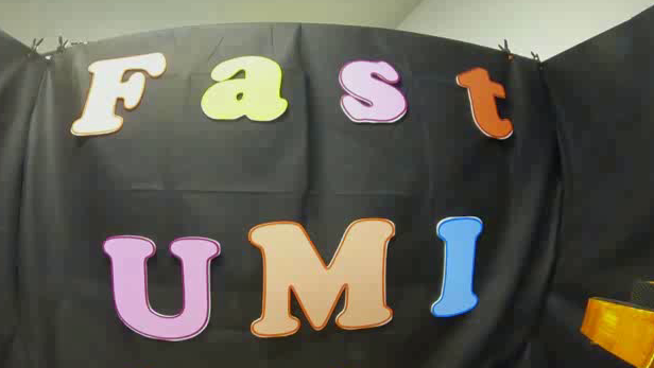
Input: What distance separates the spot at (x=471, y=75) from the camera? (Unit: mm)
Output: Roughly 962 millimeters.
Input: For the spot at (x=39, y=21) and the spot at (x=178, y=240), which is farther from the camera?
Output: The spot at (x=39, y=21).
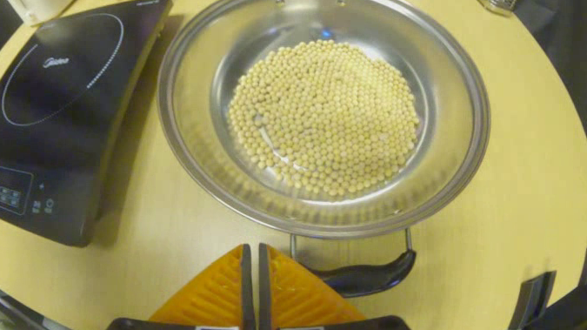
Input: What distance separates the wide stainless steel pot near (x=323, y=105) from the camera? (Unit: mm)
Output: Roughly 267 millimeters.
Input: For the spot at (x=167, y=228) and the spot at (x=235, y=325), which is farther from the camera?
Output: The spot at (x=167, y=228).
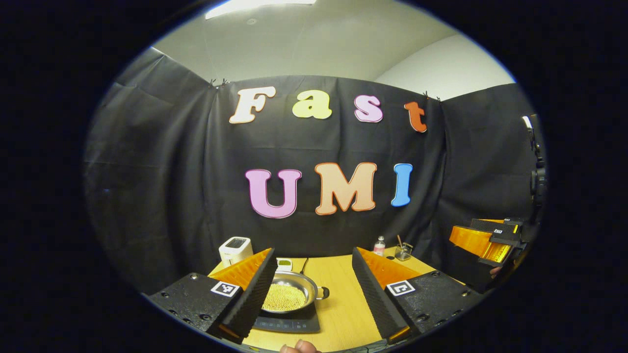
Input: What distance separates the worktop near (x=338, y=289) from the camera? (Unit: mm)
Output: Roughly 516 millimeters.
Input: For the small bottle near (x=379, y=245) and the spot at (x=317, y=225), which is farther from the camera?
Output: The spot at (x=317, y=225).
